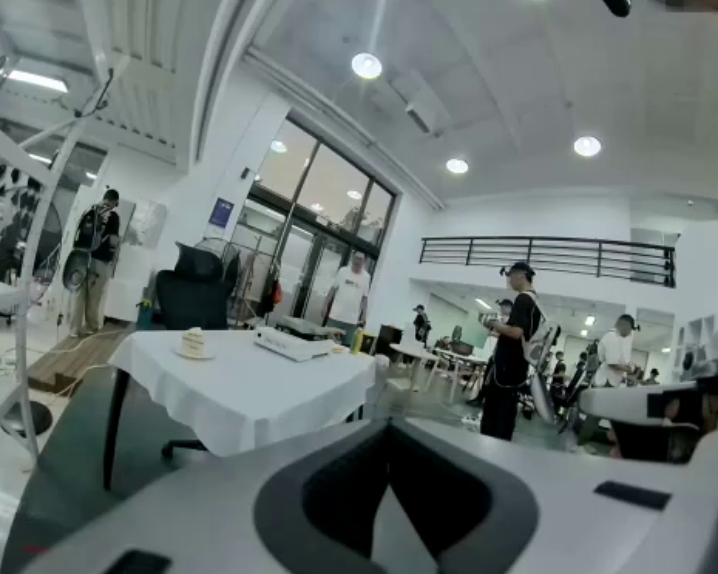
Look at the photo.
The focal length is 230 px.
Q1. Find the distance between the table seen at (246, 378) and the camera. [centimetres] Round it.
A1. 62

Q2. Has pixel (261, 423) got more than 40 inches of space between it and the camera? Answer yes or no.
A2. no

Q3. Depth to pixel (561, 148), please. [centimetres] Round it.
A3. 350

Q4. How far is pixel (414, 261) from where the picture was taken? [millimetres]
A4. 6735

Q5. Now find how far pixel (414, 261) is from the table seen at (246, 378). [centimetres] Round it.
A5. 650

